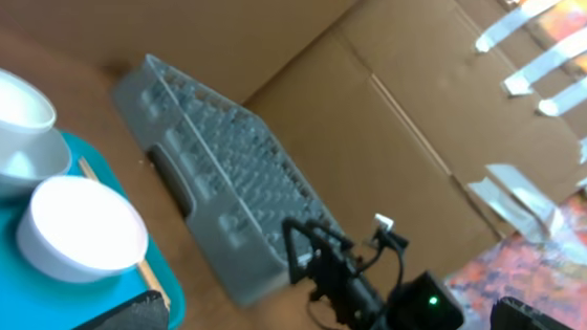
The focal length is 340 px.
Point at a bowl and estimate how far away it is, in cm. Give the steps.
Pixel: (81, 231)
Edge pixels: (64, 281), (105, 186)
Span in pixels = √((105 − 64)² + (281 − 186)²) = 103 px
Real span ≈ 11.2 cm
Distance from the camera = focal length × real span ÷ span in pixels = 340 × 11.2 ÷ 103 = 37.0 cm
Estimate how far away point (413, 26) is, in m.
0.961
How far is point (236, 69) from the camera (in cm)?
92.5
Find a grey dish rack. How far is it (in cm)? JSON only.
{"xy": [253, 182], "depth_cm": 75.8}
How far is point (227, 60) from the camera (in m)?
0.876
